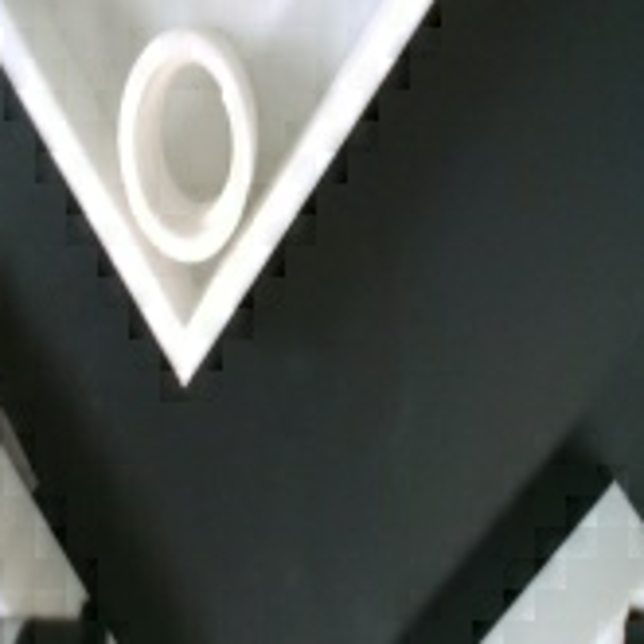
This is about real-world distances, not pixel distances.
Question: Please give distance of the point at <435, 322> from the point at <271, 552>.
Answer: Around 6.8 centimeters.

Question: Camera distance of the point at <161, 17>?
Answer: Around 17.1 centimeters.

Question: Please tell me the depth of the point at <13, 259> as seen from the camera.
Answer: Around 18.2 centimeters.

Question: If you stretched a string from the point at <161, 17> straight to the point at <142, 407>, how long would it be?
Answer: Around 6.6 centimeters.

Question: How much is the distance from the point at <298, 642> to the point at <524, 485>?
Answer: Around 8.0 centimeters.

